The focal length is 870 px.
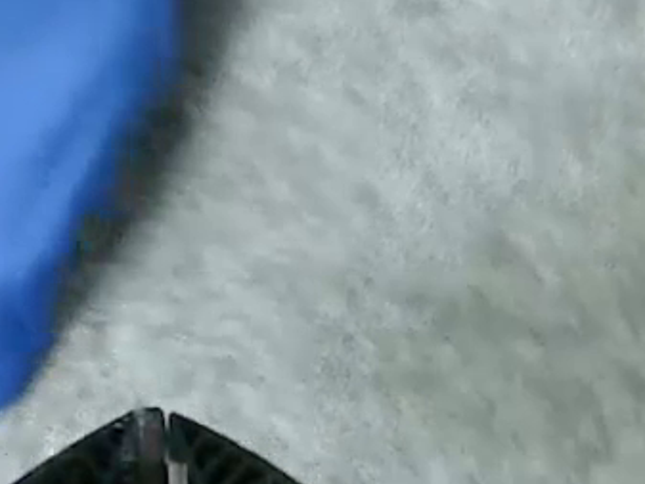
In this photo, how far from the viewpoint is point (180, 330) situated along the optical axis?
20.4 centimetres

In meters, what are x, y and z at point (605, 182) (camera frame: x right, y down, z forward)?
(0.064, -0.013, 0.213)

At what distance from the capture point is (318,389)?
207 millimetres

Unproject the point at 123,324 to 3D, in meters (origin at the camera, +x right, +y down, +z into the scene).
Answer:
(-0.047, 0.020, 0.203)

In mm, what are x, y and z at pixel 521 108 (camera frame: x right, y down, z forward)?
(45, -31, 211)

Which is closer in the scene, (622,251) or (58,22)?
(58,22)

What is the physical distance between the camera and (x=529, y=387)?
0.696 ft

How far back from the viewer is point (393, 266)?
0.209 meters

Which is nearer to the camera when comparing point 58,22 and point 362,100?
point 58,22

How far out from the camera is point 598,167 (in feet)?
0.700

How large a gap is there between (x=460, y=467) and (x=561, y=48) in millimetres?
100

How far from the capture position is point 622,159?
0.214 metres

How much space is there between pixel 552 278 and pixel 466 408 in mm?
36

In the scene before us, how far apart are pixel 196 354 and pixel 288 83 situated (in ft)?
0.221

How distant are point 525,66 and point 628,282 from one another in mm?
55

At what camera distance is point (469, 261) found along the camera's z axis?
21.1 cm

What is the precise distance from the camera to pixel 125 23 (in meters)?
0.164

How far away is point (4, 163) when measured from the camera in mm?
166

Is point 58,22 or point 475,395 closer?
point 58,22

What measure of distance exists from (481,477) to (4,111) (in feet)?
0.447

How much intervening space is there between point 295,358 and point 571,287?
0.216 ft
